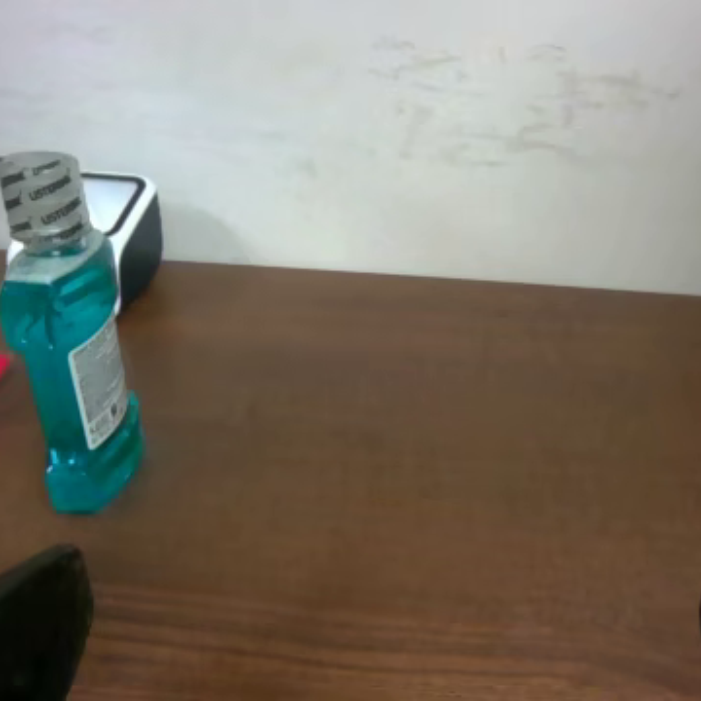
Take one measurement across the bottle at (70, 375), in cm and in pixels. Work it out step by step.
Actual size: about 17.7 cm
Opposite edges: (34, 153), (93, 510)
Apparent size = sqrt((93 - 34)^2 + (510 - 153)^2) = 362 px
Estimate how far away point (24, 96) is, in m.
0.562
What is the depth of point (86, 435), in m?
0.309
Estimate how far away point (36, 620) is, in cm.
8.1
